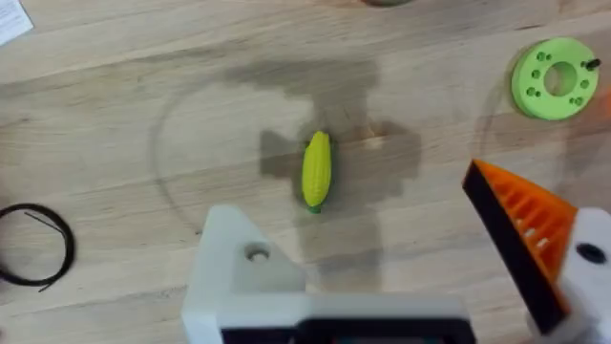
Depth of pixel [78, 14] from the viewer? (Unit: m) Leave out the unit.

0.404

Depth of pixel [244, 195] from the viewer? (Unit: m) Leave out the unit.

0.420

Depth of pixel [15, 66] from the viewer? (Unit: m) Leave out the unit.

0.406

Depth of pixel [220, 85] from the viewer? (Unit: m) Leave out the unit.

0.411

Depth of pixel [180, 248] from the viewer? (Unit: m) Leave out the unit.

0.422

Depth of pixel [178, 295] from the viewer? (Unit: m) Leave out the unit.

0.426

